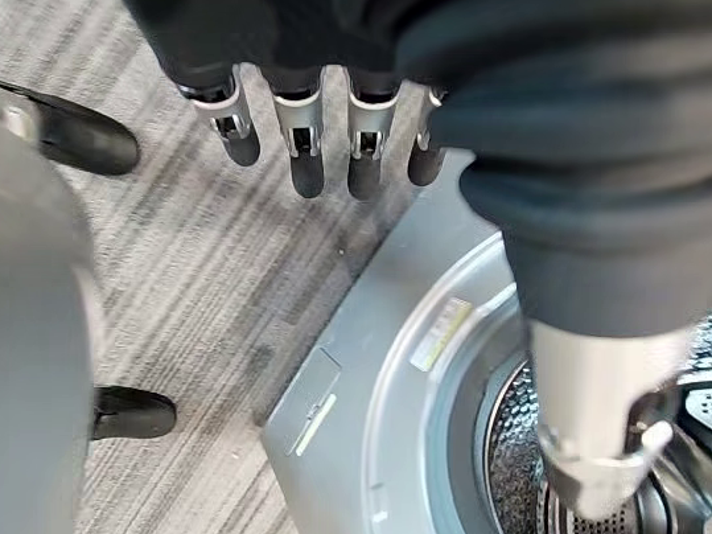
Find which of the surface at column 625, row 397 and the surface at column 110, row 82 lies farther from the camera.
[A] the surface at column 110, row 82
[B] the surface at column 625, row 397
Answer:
A
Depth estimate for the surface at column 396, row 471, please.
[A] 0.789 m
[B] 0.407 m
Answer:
B
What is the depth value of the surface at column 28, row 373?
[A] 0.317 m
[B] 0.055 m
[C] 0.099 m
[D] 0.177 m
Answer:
D
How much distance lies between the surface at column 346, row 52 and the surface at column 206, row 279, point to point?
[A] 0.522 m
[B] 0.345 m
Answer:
A
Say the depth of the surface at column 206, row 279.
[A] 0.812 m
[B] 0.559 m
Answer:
B
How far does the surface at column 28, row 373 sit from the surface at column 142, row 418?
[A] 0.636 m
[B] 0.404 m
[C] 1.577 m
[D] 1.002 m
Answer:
B
